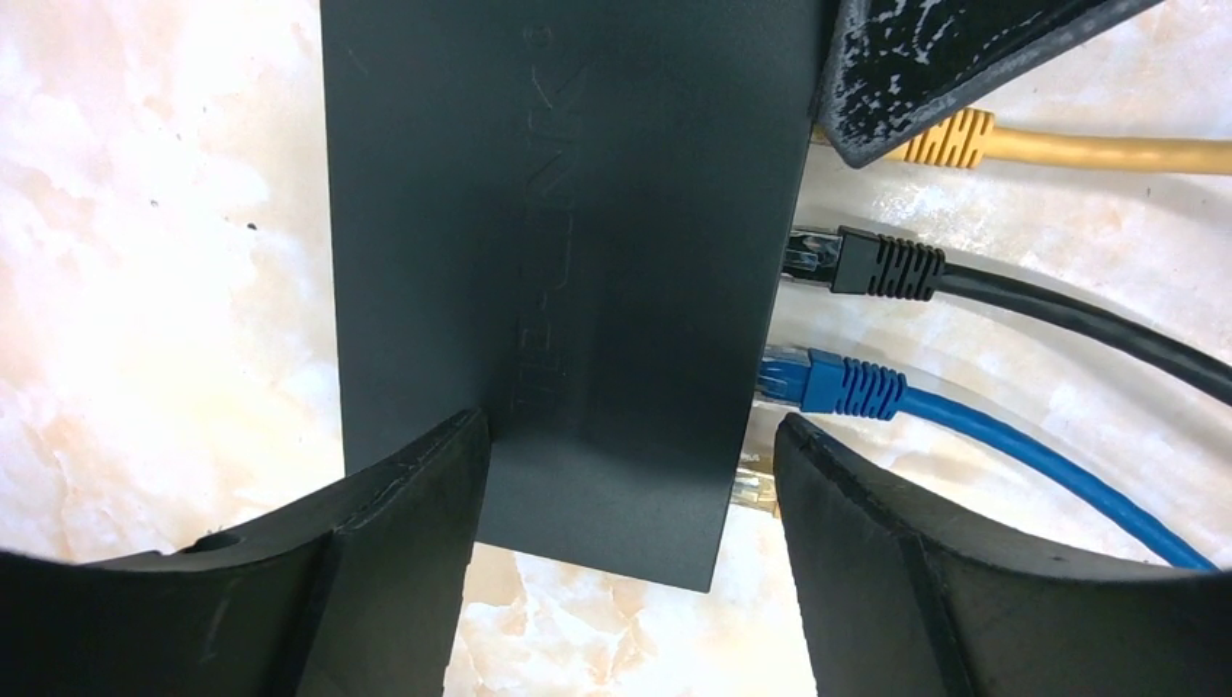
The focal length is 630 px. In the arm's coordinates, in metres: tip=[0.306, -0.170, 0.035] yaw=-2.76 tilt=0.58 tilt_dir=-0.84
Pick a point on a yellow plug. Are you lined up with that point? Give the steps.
Yellow plug: pixel (952, 141)
Where the gripper would land: (626, 429)
Error right in the picture ≈ 0.065 m
Error up in the picture ≈ 0.065 m
Picture right, in the arm's axes = (cos(yaw), sin(yaw)) = (cos(-2.76), sin(-2.76)) = (-0.928, -0.372)
Picture up, in the arm's axes = (-sin(yaw), cos(yaw)) = (0.372, -0.928)
Move = error right · picture right + error up · picture up = 0.065 · (-0.928, -0.372) + 0.065 · (0.372, -0.928) = (-0.036, -0.085) m
Target = tip + move = (0.306, -0.170) + (-0.036, -0.085) = (0.270, -0.255) m
Length of the move = √((-0.036)² + (-0.085)²) = 0.092 m
Lined up (within 0.02 m)? 0.092 ≥ 0.02, so no
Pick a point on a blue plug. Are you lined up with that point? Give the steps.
Blue plug: pixel (836, 385)
Where the gripper would land: (626, 429)
Error right in the picture ≈ 0.047 m
Error up in the picture ≈ 0.012 m
Picture right, in the arm's axes = (cos(yaw), sin(yaw)) = (cos(-2.76), sin(-2.76)) = (-0.928, -0.372)
Picture up, in the arm's axes = (-sin(yaw), cos(yaw)) = (0.372, -0.928)
Move = error right · picture right + error up · picture up = 0.047 · (-0.928, -0.372) + 0.012 · (0.372, -0.928) = (-0.039, -0.029) m
Target = tip + move = (0.306, -0.170) + (-0.039, -0.029) = (0.267, -0.199) m
Length of the move = √((-0.039)² + (-0.029)²) = 0.049 m
Lined up (within 0.02 m)? 0.049 ≥ 0.02, so no
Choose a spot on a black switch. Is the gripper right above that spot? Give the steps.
Black switch: pixel (567, 262)
Where the gripper would land: (626, 429)
Error right in the picture ≈ -0.013 m
Error up in the picture ≈ 0.041 m
Picture right, in the arm's axes = (cos(yaw), sin(yaw)) = (cos(-2.76), sin(-2.76)) = (-0.928, -0.372)
Picture up, in the arm's axes = (-sin(yaw), cos(yaw)) = (0.372, -0.928)
Move = error right · picture right + error up · picture up = -0.013 · (-0.928, -0.372) + 0.041 · (0.372, -0.928) = (0.027, -0.033) m
Target = tip + move = (0.306, -0.170) + (0.027, -0.033) = (0.333, -0.203) m
Length of the move = √(0.027² + (-0.033)²) = 0.043 m
Lined up (within 0.02 m)? 0.043 ≥ 0.02, so no
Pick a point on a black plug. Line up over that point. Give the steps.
Black plug: pixel (872, 266)
Where the gripper would land: (626, 429)
Error right in the picture ≈ 0.051 m
Error up in the picture ≈ 0.040 m
Picture right, in the arm's axes = (cos(yaw), sin(yaw)) = (cos(-2.76), sin(-2.76)) = (-0.928, -0.372)
Picture up, in the arm's axes = (-sin(yaw), cos(yaw)) = (0.372, -0.928)
Move = error right · picture right + error up · picture up = 0.051 · (-0.928, -0.372) + 0.040 · (0.372, -0.928) = (-0.032, -0.056) m
Target = tip + move = (0.306, -0.170) + (-0.032, -0.056) = (0.274, -0.226) m
Length of the move = √((-0.032)² + (-0.056)²) = 0.064 m
Already lined up (within 0.02 m)? 0.064 ≥ 0.02, so no
